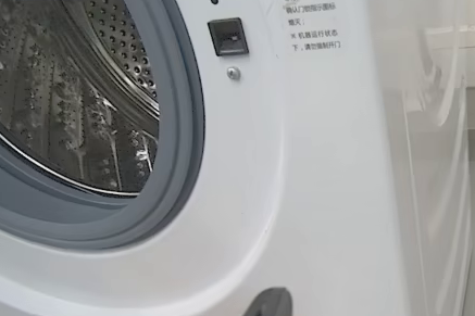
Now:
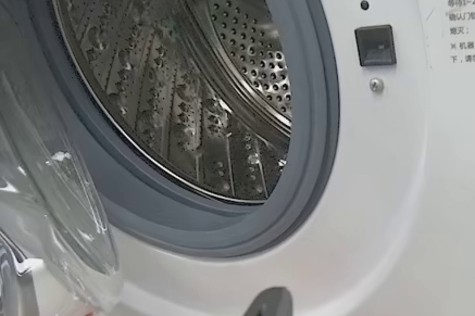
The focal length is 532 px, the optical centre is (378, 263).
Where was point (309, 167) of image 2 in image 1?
[179, 156]
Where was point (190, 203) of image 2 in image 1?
[69, 198]
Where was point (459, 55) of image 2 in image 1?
[299, 44]
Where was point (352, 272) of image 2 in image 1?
[232, 252]
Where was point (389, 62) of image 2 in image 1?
[242, 51]
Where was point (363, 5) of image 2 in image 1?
[213, 0]
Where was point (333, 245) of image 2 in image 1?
[211, 228]
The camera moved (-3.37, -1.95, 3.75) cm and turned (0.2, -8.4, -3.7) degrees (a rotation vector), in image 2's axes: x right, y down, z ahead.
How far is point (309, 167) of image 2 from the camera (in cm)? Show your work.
Same point in image 1: (179, 156)
Lens distortion: small
Without the rotation = (179, 156) rotated by (-0.2, 8.4, 3.7) degrees = (271, 153)
Disparity in x = 271 − 309 = -38 px
Pixels from centre = 271 − 378 = -107 px
Depth = (focal length × move right − pixels from centre × move ahead) / disparity = (532 × (-3.37) − (-107) × 3.75) / (-38) = (-1792.84 − (-401.25)) / (-38) = -1391.59 / (-38) = 36.6 cm
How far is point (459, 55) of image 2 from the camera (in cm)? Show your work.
Same point in image 1: (299, 44)
Lens distortion: small
Without the rotation = (299, 44) rotated by (-0.2, 8.4, 3.7) degrees = (392, 46)
Disparity in x = 392 − 459 = -67 px
Pixels from centre = 392 − 378 = 14 px
Depth = (focal length × move right − pixels from centre × move ahead) / disparity = (532 × (-3.37) − 14 × 3.75) / (-67) = (-1792.84 − 52.5) / (-67) = -1845.34 / (-67) = 27.5 cm
